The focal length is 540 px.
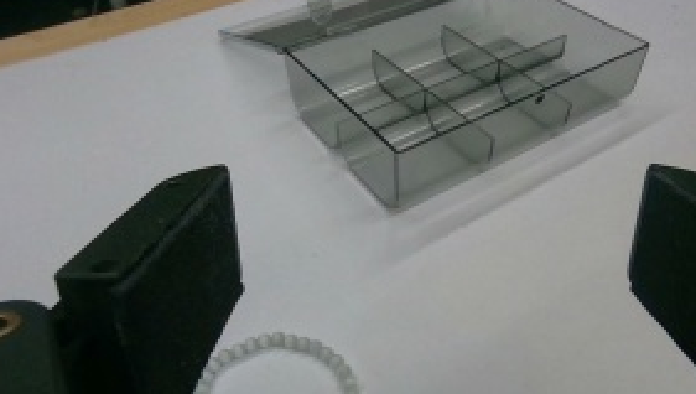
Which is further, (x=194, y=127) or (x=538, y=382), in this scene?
(x=194, y=127)

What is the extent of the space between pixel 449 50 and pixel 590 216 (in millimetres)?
178

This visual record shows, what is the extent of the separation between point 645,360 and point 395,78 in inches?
9.26

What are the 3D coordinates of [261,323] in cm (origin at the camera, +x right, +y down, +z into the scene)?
(-3.9, 5.7, 24.5)

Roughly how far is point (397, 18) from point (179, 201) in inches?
12.11

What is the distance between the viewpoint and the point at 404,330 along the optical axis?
23.5 cm

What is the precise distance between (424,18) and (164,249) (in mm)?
335

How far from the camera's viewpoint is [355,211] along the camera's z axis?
0.959 ft

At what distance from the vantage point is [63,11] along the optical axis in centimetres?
186.5

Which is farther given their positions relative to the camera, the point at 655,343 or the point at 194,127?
the point at 194,127

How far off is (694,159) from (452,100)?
0.488 ft

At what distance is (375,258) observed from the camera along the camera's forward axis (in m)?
0.267

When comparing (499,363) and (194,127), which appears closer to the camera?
(499,363)

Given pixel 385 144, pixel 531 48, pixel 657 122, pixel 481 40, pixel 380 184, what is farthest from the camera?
pixel 481 40

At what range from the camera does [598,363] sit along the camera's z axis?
0.214m

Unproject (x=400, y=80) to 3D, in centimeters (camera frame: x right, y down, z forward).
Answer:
(3.6, -7.9, 36.8)

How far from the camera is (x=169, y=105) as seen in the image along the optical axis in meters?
0.383

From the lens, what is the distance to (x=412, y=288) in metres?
0.252

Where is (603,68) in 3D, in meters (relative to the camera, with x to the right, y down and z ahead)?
(0.146, -0.074, 0.298)

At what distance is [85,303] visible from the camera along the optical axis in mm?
72

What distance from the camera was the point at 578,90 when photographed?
301mm

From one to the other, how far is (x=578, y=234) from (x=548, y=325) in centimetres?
6.1

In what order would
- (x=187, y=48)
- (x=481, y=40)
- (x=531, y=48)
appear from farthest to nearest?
(x=187, y=48) → (x=481, y=40) → (x=531, y=48)
